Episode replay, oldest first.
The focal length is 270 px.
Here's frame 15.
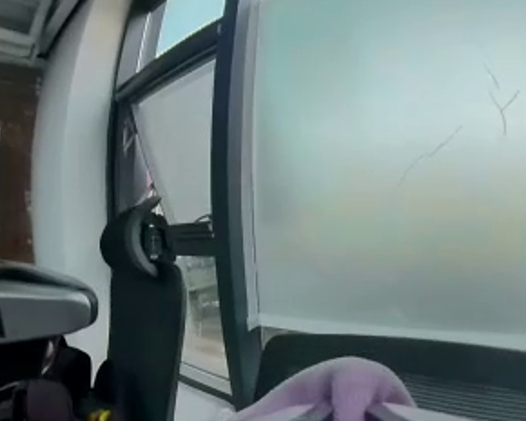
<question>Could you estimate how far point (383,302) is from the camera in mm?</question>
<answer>The camera depth at point (383,302) is 708 millimetres.</answer>
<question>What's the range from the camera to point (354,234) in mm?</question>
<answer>In camera coordinates, point (354,234) has a depth of 782 millimetres.</answer>
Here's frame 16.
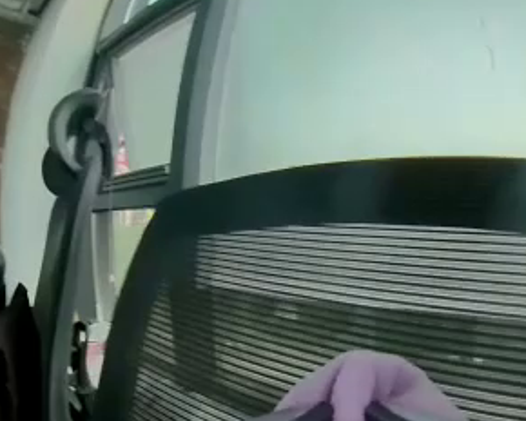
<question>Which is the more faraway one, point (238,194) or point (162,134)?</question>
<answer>When point (238,194) and point (162,134) are compared by camera distance, the farther is point (162,134).</answer>
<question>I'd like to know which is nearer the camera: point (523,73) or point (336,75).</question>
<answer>Out of point (523,73) and point (336,75), closest to the camera is point (523,73).</answer>
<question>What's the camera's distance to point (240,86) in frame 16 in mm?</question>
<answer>Point (240,86) in frame 16 appears at a camera distance of 934 millimetres.</answer>
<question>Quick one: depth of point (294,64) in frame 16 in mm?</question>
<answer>Measured from the camera, point (294,64) in frame 16 is 814 millimetres away.</answer>
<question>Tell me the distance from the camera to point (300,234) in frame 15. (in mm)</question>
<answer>The camera is separated from point (300,234) in frame 15 by 907 millimetres.</answer>
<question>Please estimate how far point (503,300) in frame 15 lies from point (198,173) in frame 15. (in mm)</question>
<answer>The estimated distance from point (198,173) in frame 15 to point (503,300) in frame 15 is 1304 millimetres.</answer>
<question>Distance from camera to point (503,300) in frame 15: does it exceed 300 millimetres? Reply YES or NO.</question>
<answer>YES</answer>
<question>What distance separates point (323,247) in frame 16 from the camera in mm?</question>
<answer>The camera's distance to point (323,247) in frame 16 comes out to 163 millimetres.</answer>
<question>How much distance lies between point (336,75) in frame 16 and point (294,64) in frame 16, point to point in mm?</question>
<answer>The real-world distance between point (336,75) in frame 16 and point (294,64) in frame 16 is approximately 150 millimetres.</answer>
